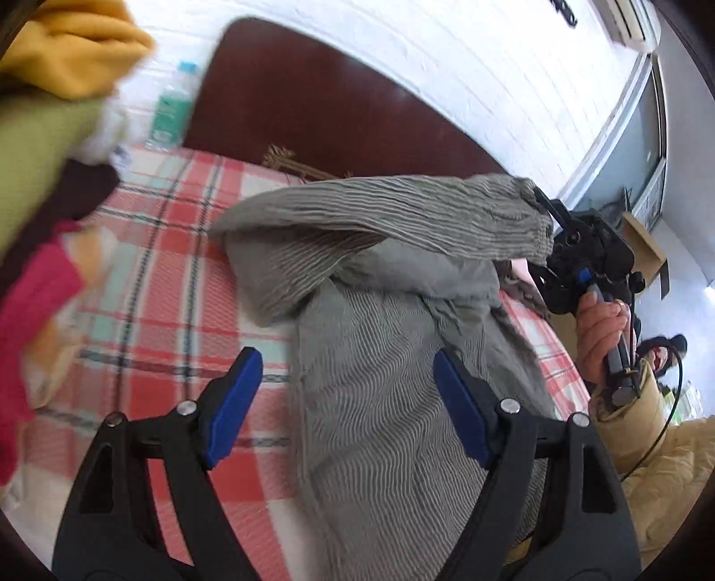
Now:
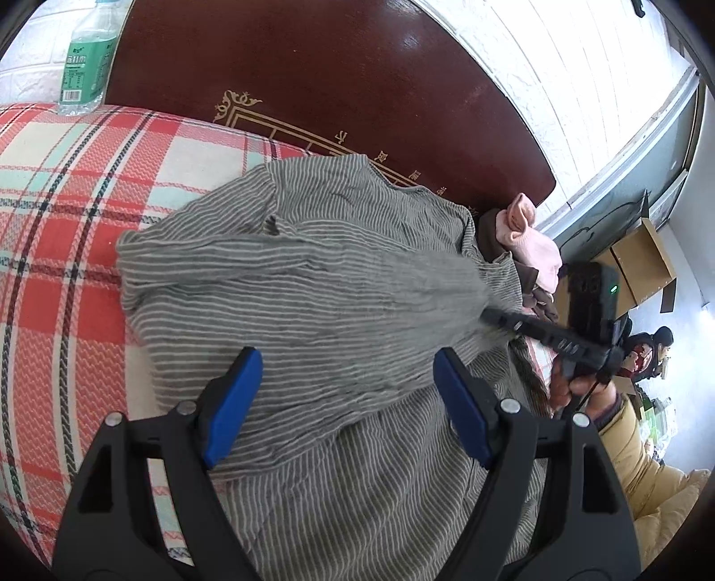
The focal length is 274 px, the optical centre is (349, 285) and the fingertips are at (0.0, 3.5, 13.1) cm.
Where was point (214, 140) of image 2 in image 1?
[268, 177]
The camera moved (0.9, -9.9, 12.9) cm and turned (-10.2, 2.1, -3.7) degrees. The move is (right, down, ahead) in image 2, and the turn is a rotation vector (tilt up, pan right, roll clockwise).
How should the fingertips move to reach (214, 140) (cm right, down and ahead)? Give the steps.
Same point in image 1: (268, 177)
Lens distortion: too large to triangulate
Estimated depth ≈ 22.2 cm
Right of the camera ≈ -13.5 cm
Down from the camera ≈ -14.5 cm
From the fingertips = (right, down, depth) - fingertips = (-13.5, -14.5, 22.2) - (0.0, 3.5, 13.1) = (-13.5, -18.0, 9.1) cm
Between the fingers? no
